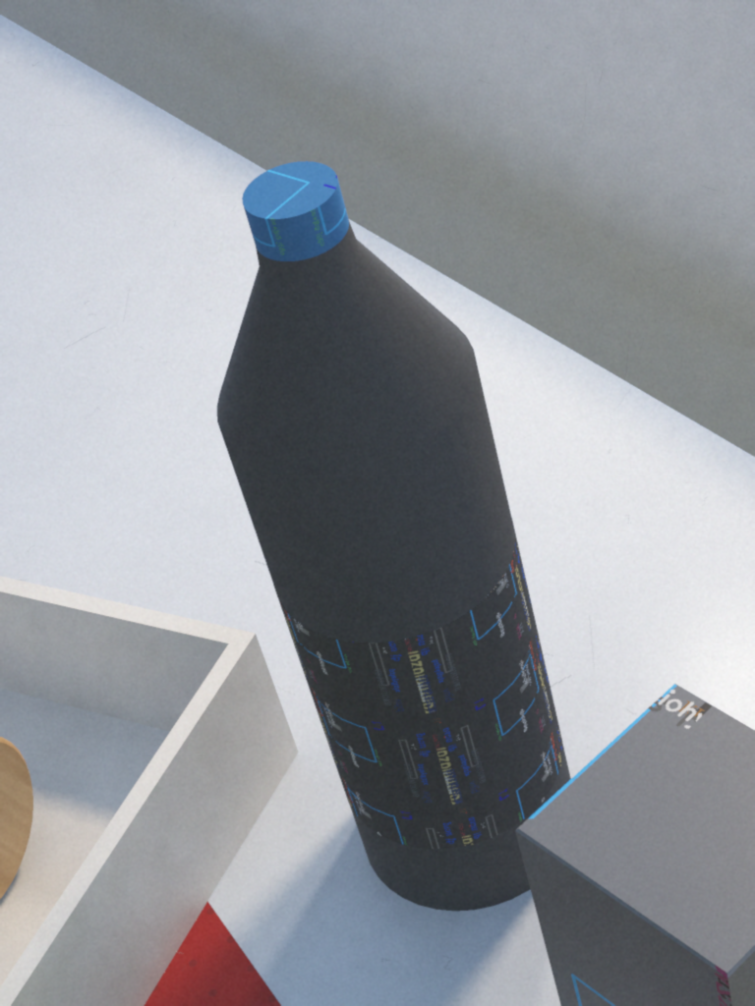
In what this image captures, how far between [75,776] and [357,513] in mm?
289

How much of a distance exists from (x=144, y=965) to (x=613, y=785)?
280mm

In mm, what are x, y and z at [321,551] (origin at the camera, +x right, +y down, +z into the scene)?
(-18, 16, 662)

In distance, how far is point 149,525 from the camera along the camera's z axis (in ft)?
3.274

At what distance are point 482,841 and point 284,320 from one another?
239mm

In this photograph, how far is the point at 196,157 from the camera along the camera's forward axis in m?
1.241

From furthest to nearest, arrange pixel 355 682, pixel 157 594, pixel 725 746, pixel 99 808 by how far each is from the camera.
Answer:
pixel 157 594 > pixel 99 808 > pixel 355 682 > pixel 725 746

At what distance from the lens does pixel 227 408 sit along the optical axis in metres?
0.659

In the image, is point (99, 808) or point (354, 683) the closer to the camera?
point (354, 683)

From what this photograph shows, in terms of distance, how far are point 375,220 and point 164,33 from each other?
0.772ft

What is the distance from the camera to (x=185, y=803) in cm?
79.2

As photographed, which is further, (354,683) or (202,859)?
(202,859)

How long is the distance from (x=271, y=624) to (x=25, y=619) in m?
0.117

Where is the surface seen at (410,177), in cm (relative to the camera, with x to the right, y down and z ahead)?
(2.0, -20.1, 125.2)

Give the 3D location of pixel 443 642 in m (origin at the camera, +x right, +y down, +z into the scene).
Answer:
(0.023, 0.048, 0.692)

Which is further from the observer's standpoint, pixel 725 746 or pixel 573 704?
pixel 573 704

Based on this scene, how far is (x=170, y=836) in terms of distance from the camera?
2.578 ft

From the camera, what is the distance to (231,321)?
1108mm

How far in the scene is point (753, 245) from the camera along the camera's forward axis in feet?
3.270

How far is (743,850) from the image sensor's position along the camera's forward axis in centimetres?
54.9

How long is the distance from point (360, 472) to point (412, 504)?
24mm

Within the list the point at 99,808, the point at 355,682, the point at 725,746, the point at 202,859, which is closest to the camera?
the point at 725,746

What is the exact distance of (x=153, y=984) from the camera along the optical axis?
0.793 metres
